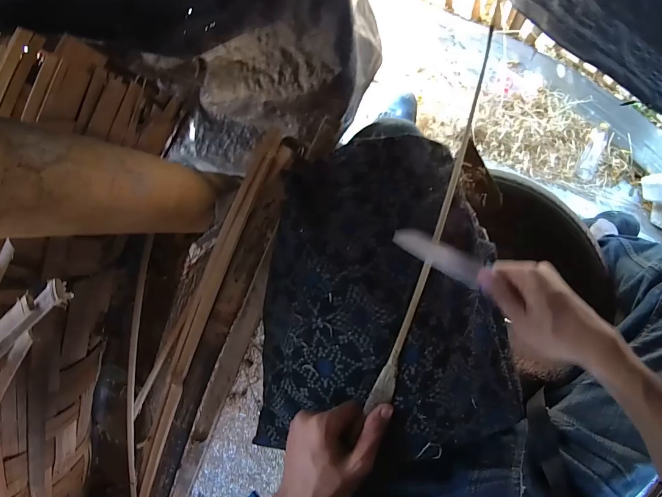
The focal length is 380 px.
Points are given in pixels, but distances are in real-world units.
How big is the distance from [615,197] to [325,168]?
98.2 centimetres

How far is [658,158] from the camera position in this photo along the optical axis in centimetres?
79.9

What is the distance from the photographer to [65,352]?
1.159 feet

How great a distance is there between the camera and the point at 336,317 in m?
0.332

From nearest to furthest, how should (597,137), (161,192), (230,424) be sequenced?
(161,192)
(230,424)
(597,137)

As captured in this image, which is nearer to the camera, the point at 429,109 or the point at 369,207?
the point at 369,207

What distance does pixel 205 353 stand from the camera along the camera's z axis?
1.585 ft

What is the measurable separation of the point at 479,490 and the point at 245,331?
1.117ft

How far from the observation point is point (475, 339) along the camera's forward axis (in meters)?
0.332

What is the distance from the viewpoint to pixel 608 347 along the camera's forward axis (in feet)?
0.784

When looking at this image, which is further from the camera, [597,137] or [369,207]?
[597,137]

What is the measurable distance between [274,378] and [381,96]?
86.7cm

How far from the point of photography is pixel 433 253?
34.2cm

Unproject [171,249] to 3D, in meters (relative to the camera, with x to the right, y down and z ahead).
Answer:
(-0.241, 0.002, 0.533)

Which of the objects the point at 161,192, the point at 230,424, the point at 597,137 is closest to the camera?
the point at 161,192

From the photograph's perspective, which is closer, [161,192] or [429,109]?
[161,192]

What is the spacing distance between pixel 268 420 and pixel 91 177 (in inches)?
11.03

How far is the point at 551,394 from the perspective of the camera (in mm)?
376

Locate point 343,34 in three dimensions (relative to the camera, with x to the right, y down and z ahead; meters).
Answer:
(0.012, -0.263, 0.408)

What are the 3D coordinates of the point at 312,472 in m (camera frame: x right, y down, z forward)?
(-0.018, 0.183, 0.268)

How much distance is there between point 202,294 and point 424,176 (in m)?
0.314

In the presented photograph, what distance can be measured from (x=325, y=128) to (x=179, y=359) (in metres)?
0.372

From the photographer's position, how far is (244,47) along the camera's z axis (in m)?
0.540
